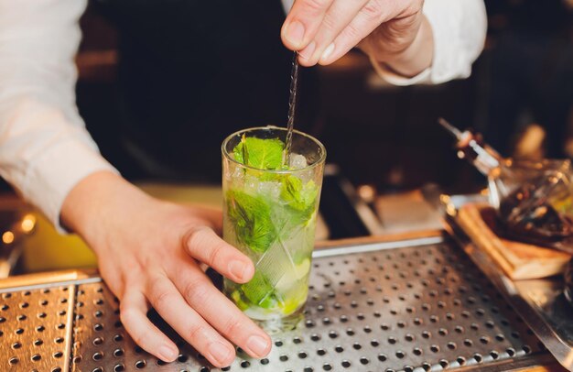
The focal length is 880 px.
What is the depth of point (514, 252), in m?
0.721
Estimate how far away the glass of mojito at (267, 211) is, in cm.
62.7
